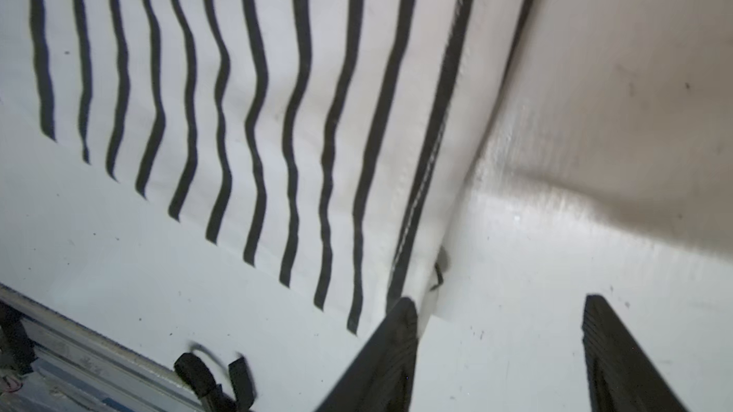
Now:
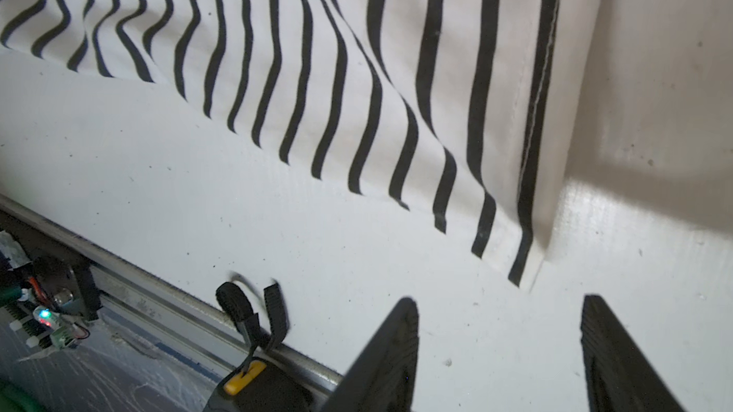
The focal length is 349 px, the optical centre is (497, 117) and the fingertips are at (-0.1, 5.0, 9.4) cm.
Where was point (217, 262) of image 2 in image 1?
[174, 330]
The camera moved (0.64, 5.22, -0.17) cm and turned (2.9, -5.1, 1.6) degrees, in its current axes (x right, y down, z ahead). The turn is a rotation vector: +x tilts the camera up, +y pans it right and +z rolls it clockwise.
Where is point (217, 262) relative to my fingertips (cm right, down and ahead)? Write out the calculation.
In image 1: (174, 330)
Lens distortion: small
With the camera's turn undone = (174, 330) rotated by (-2.9, 5.1, -1.6) degrees = (224, 346)
Parallax in y = 346 − 262 = 84 px
Pixels from centre = 346 − 117 = 229 px
Depth = (focal length × move down − pixels from centre × move ahead) ÷ parallax = (349 × 5.22 − 229 × (-0.17)) ÷ 84 = (1821.78 − (-38.93)) ÷ 84 = 1860.71 ÷ 84 = 22.2 cm
Right of the camera ≈ -18.0 cm
Down from the camera ≈ 8.6 cm
From the fingertips = (right, down, depth) − fingertips = (-18.0, 8.6, 22.2) − (-0.1, 5.0, 9.4) = (-17.9, 3.6, 12.8) cm
Between the fingers? no
